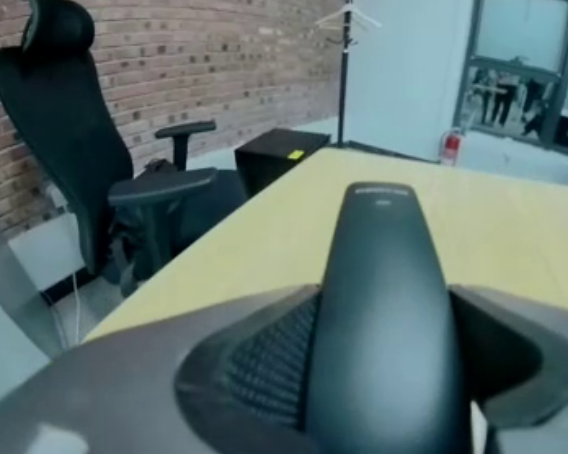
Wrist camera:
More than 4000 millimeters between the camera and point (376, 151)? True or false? False.
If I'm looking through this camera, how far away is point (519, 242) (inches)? 8.6 inches.
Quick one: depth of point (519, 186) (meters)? 0.324 meters.
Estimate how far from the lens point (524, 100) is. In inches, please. 46.2 inches.
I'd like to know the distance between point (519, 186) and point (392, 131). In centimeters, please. 200.4 centimeters.
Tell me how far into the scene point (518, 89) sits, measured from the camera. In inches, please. 46.0 inches.
